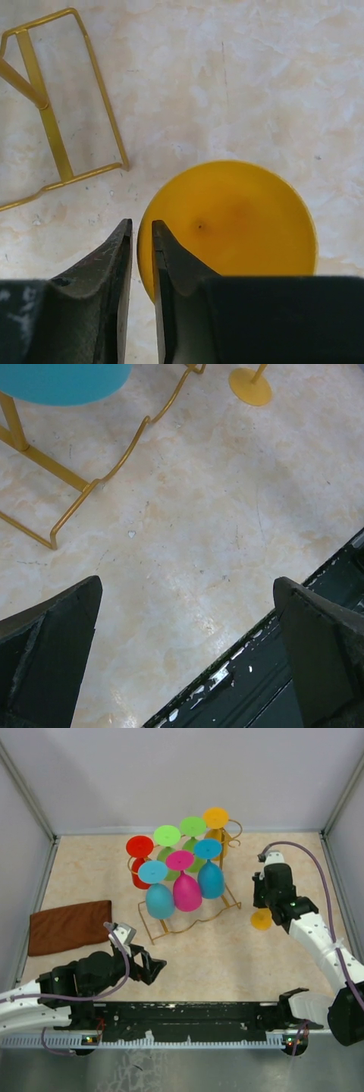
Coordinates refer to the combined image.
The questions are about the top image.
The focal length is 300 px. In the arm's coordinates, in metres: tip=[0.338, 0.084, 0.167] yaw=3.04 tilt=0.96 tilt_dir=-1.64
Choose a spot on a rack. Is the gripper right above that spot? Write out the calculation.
Rack: pixel (51, 124)
Where the gripper would land: (151, 217)
Offset right in the image ≈ -0.087 m
Offset up in the image ≈ 0.082 m
Image right, in the arm's axes = (cos(yaw), sin(yaw)) = (cos(3.04), sin(3.04)) = (-0.995, 0.101)
Image up, in the arm's axes = (-sin(yaw), cos(yaw)) = (-0.101, -0.995)
Move = offset right × image right + offset up × image up = -0.087 × (-0.995, 0.101) + 0.082 × (-0.101, -0.995) = (0.078, -0.090) m
Goal = tip + move = (0.338, 0.084) + (0.078, -0.090) = (0.416, -0.006) m
Distance to move = √(0.078² + (-0.090)²) = 0.119 m
Lined up (within 0.02 m)? 0.119 ≥ 0.02, so no
